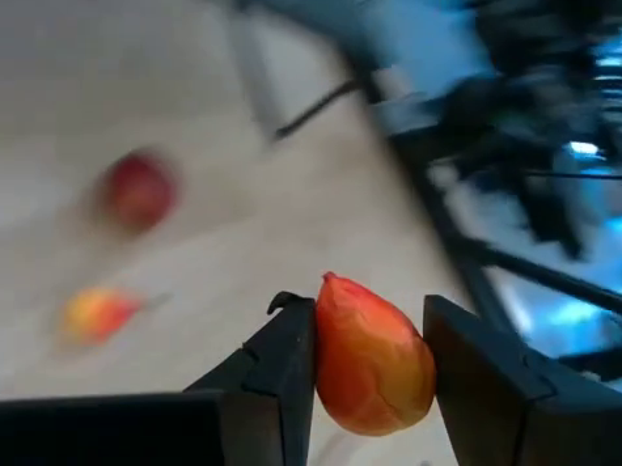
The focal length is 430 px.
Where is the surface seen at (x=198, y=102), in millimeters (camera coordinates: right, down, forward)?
(-96, -112, 369)

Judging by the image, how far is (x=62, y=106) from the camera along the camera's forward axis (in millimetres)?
282

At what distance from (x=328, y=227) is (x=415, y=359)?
34.1 centimetres

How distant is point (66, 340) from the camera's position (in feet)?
0.763

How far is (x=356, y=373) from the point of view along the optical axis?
0.090 meters

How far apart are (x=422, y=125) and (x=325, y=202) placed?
0.931ft

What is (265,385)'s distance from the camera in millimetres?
63

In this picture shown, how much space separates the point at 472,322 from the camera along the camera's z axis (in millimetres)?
85

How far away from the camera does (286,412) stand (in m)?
0.065

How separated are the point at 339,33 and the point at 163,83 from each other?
0.496ft

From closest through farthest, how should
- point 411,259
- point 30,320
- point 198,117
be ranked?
point 30,320
point 198,117
point 411,259

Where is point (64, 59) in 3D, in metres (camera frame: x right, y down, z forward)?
(-0.168, -0.119, 0.297)

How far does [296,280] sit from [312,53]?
319 mm

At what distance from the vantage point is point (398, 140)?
594 mm

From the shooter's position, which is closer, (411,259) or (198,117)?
(198,117)

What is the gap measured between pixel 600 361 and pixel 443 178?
318 mm

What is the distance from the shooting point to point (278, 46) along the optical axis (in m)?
0.490

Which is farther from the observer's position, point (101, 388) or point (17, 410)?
point (101, 388)

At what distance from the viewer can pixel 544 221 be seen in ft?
2.828

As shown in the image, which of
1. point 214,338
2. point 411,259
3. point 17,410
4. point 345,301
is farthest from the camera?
point 411,259

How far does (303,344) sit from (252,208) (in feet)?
0.964

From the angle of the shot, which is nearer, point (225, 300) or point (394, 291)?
point (225, 300)

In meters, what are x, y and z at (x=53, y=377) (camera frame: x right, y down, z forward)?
(-0.132, 0.074, 0.222)
